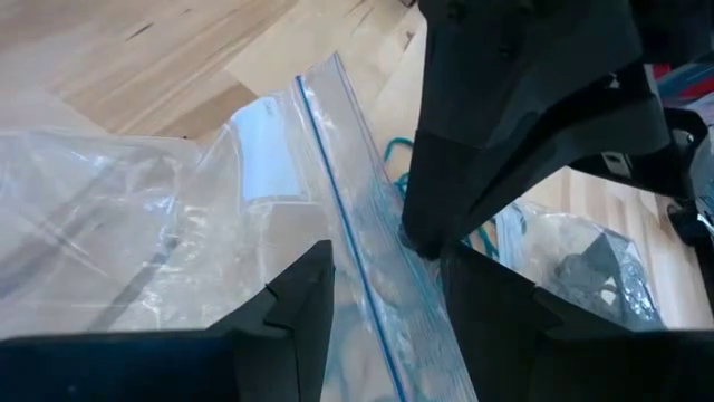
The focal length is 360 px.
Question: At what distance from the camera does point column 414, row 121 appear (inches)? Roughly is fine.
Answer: Roughly 11 in

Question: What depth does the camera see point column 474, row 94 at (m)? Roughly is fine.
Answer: Roughly 0.10 m

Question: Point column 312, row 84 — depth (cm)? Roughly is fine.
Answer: Roughly 24 cm

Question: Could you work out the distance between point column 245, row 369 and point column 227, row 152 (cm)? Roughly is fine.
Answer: Roughly 16 cm

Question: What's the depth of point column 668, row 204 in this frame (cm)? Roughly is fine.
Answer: Roughly 55 cm

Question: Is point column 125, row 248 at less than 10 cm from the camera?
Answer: Nope

